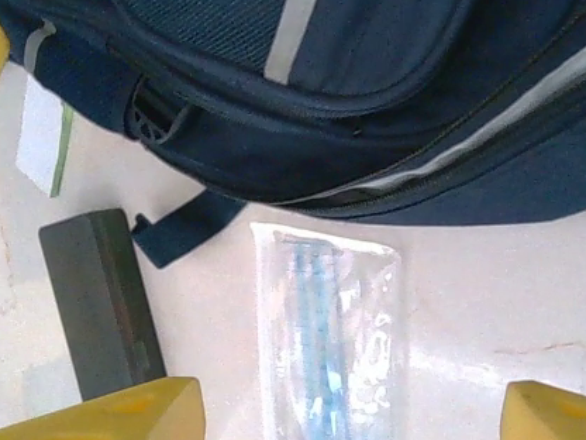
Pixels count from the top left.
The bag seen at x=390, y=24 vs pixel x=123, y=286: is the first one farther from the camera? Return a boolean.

False

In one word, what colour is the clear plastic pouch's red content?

Blue

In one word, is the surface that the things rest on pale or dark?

Pale

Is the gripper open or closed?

It is open

